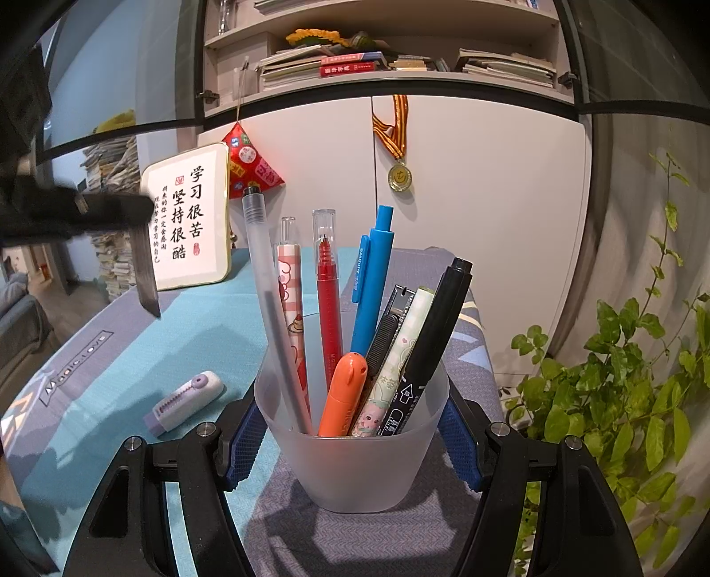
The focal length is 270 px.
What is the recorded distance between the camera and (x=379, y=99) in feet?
1.561

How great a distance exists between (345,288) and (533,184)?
50.5cm

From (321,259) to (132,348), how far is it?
0.990ft

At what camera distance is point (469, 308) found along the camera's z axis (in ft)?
0.955

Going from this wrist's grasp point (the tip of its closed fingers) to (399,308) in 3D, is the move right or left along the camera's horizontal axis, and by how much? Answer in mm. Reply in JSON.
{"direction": "right", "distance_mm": 19}

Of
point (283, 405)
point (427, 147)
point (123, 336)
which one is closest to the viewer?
point (283, 405)

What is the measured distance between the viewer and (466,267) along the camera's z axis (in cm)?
8.6

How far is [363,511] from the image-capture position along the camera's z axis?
0.371 feet

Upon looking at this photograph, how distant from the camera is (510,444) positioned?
64 mm

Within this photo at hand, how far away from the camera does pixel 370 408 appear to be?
0.360 ft

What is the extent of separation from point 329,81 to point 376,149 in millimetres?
213

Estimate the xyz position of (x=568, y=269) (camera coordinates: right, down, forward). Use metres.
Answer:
(0.561, -0.088, 0.547)

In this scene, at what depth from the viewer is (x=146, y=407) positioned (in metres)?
0.181

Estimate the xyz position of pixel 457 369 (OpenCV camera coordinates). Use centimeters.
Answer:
(8.8, 5.6, 21.3)

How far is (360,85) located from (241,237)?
1.697 feet

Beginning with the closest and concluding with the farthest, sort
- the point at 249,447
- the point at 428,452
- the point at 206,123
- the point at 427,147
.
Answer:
the point at 249,447, the point at 428,452, the point at 427,147, the point at 206,123

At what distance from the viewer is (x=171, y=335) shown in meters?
0.275

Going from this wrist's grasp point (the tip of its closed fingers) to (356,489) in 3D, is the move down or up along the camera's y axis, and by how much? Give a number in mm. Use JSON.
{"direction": "down", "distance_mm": 40}

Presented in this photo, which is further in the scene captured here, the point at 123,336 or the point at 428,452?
the point at 123,336

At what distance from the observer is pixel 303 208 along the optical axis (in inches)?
25.67

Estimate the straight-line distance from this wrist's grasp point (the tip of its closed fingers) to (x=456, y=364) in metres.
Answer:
0.127

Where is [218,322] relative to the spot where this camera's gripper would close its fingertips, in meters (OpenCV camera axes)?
(-0.160, -0.014, 0.167)

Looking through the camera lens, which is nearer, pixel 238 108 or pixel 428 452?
pixel 428 452

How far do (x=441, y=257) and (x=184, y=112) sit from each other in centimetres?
79.0

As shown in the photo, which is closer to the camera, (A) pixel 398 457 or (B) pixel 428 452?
(A) pixel 398 457

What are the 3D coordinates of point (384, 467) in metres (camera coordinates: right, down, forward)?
(0.011, 0.057, 0.083)

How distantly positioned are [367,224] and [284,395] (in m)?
0.582
